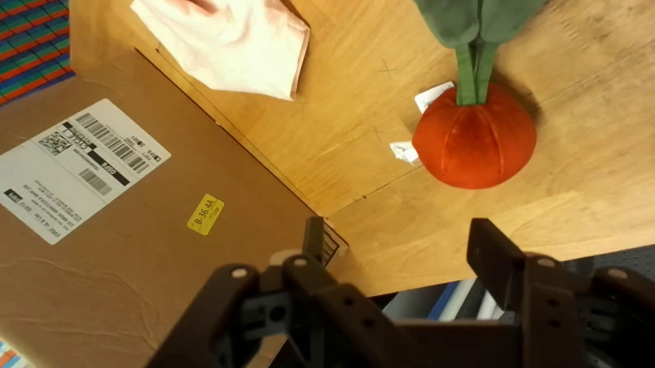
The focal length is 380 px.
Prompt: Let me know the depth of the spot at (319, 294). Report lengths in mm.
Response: 98 mm.

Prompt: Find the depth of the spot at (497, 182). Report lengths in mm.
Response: 255 mm.

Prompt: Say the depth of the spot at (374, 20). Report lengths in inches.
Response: 11.9 in.

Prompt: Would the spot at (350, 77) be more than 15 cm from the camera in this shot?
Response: Yes.

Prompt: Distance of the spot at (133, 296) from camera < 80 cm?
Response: Yes.

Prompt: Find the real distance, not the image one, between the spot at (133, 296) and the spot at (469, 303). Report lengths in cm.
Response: 92.2 cm.

